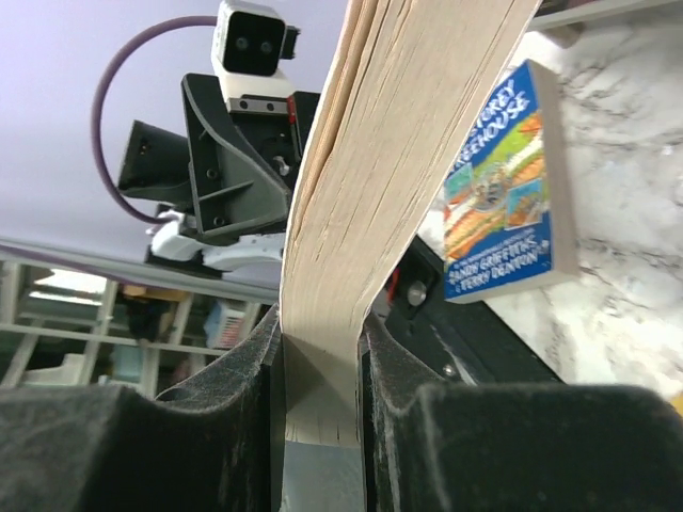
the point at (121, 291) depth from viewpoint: 225.0 centimetres
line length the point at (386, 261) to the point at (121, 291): 246.9 centimetres
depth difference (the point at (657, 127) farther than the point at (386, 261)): 18.0 centimetres
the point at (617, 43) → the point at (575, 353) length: 25.1 centimetres
